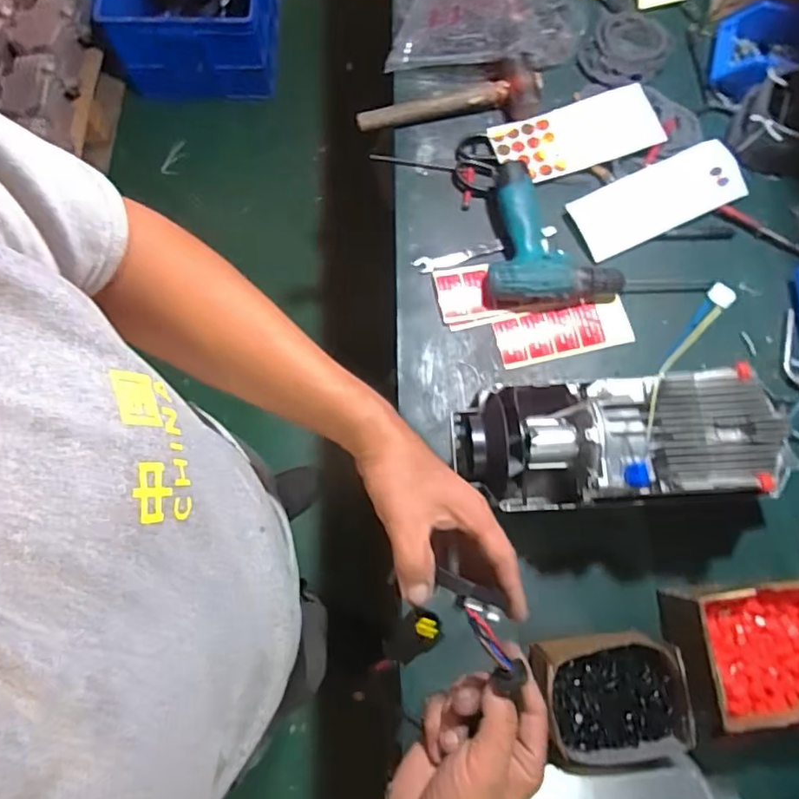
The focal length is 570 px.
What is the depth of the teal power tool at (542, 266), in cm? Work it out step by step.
Edges: (520, 162), (520, 310)
True size parallel to the image plane ~ 20.7 cm
Apparent size = 310 - 162 = 148 px
Distance from the camera = focal length * true size / apparent size = 570 * 20.7 / 148 = 79.7 cm
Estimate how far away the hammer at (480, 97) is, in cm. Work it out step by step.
Edges: (356, 115), (539, 98)
True size parallel to the image plane ~ 27.7 cm
Apparent size = sqrt((539 - 356)**2 + (115 - 98)**2) = 184 px
Distance from the camera = focal length * true size / apparent size = 570 * 27.7 / 184 = 85.8 cm
